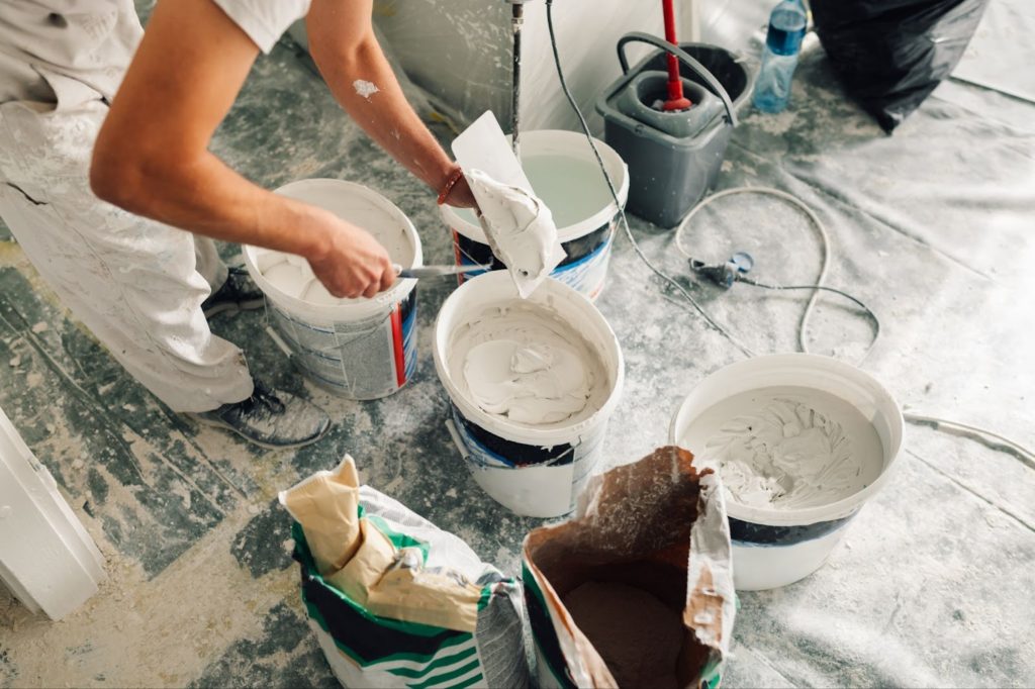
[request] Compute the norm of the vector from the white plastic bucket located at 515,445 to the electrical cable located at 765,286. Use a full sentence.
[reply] As the crow flies, the white plastic bucket located at 515,445 to the electrical cable located at 765,286 is 0.73 m.
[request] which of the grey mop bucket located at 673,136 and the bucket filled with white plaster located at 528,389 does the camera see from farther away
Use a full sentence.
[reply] In terms of distance to the camera, between the grey mop bucket located at 673,136 and the bucket filled with white plaster located at 528,389 the larger belongs to the grey mop bucket.
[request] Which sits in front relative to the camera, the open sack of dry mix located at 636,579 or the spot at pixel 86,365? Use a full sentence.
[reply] For the open sack of dry mix located at 636,579 versus the spot at pixel 86,365, closer to the camera is the open sack of dry mix located at 636,579.
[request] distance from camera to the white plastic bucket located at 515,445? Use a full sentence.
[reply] The camera sees the white plastic bucket located at 515,445 at a depth of 1.96 m.
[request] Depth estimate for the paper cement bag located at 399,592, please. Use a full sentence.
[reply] The distance from the camera to the paper cement bag located at 399,592 is 1.71 m.
